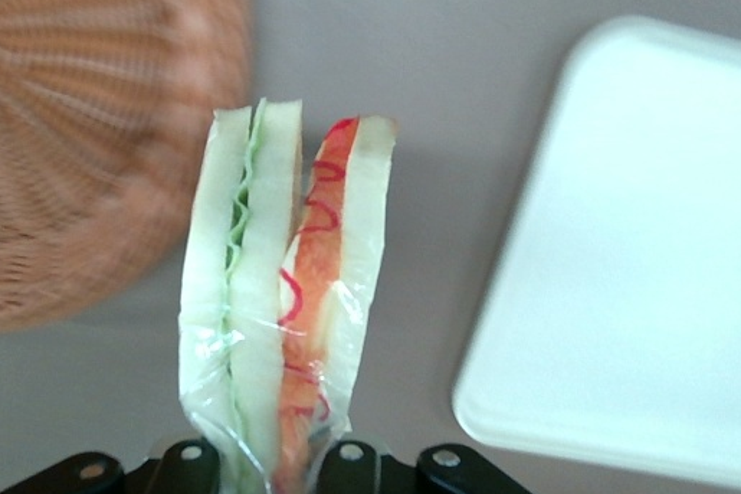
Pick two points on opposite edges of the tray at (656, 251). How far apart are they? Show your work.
Real size: about 28.5 cm
Edge pixels: (607, 465), (684, 27)
Size in pixels = sqrt((684 - 607)^2 + (465 - 27)^2) = 445 px
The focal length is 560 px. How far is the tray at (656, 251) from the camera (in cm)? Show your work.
Distance = focal length * real size / size in pixels = 560 * 28.5 / 445 = 35.9 cm
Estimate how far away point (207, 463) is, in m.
0.114
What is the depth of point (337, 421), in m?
0.128
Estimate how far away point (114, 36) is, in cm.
27.6
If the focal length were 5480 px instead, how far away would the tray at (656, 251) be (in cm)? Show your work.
Distance = focal length * real size / size in pixels = 5480 * 28.5 / 445 = 351.0 cm
